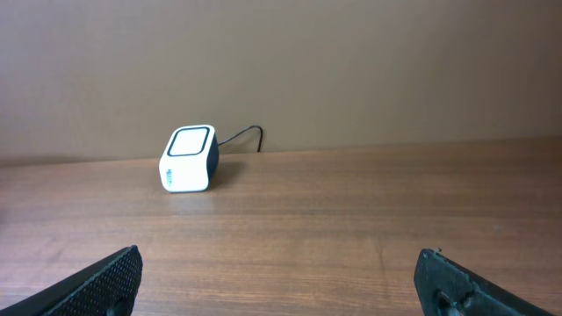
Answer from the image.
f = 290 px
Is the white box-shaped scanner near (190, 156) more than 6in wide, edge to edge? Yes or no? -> No.
